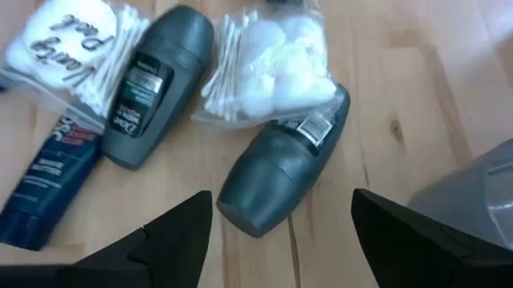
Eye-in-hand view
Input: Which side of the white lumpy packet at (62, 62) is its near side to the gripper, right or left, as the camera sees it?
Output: right
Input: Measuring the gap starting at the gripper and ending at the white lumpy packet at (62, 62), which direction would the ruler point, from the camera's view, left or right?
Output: left
